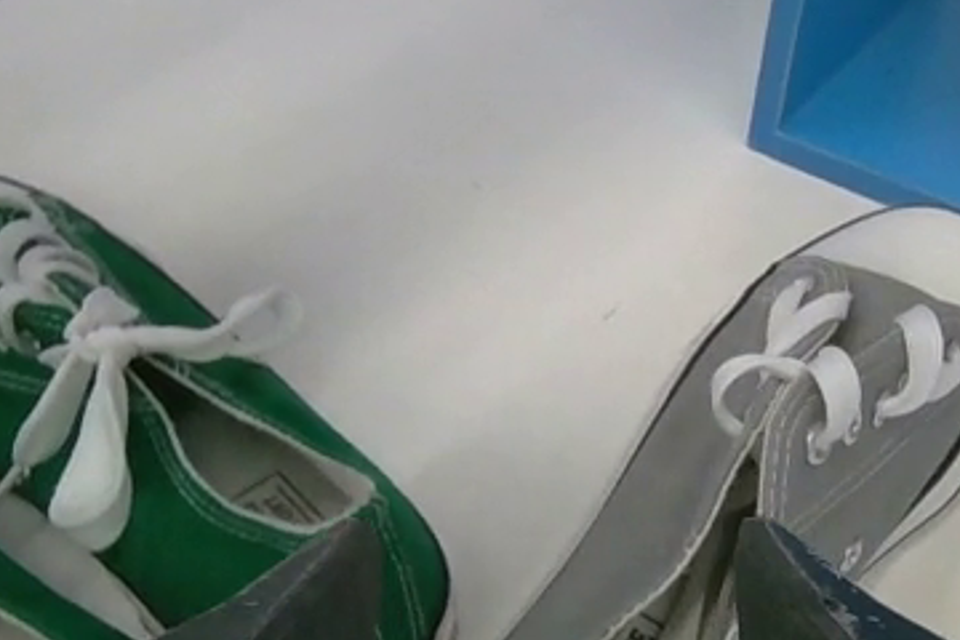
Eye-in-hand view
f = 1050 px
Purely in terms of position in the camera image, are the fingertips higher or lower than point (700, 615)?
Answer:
The fingertips are higher in the camera image.
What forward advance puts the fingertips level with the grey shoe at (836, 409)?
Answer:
6.0 cm from the fingertips.
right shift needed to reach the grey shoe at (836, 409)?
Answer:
yes
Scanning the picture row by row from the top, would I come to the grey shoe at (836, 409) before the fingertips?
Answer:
Yes.
